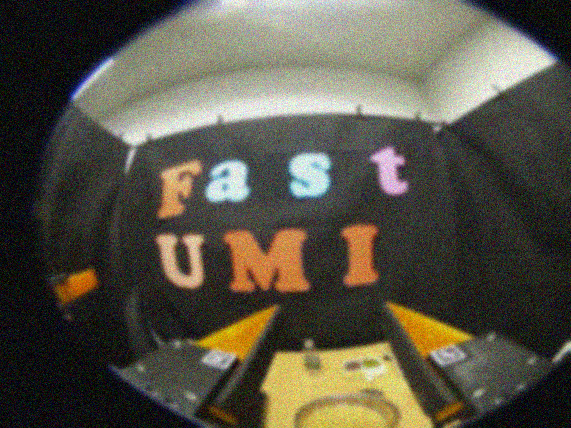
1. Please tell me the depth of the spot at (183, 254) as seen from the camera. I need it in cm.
87.6
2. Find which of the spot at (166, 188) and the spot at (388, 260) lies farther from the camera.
spot at (166, 188)
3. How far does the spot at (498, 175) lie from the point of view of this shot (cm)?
49.1
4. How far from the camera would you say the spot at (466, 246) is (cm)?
65.3
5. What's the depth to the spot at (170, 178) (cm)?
94.6
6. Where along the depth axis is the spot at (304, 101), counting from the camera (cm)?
145.1
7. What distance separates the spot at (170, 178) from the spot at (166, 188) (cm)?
6.2
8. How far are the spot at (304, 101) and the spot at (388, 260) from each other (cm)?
151.0
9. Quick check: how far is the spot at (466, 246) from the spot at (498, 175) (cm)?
42.8
